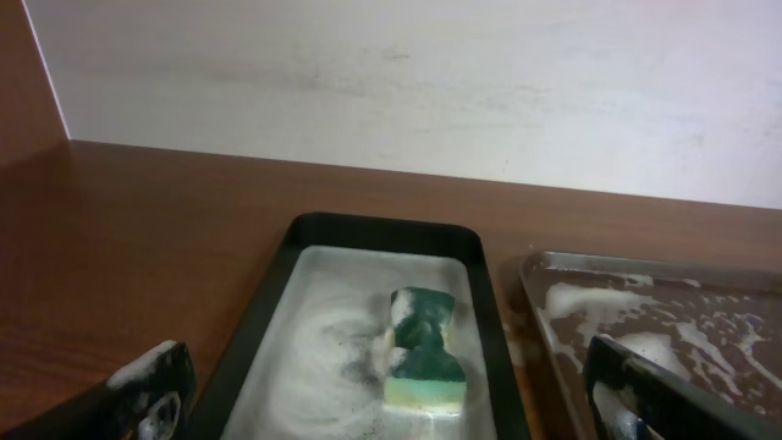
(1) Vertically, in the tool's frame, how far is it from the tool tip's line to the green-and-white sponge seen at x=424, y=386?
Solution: 138 mm down.
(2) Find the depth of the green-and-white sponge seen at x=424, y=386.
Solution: 257 mm.
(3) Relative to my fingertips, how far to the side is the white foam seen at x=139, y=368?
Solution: 49 mm left.
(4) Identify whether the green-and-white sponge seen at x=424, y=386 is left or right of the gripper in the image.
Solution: Right.
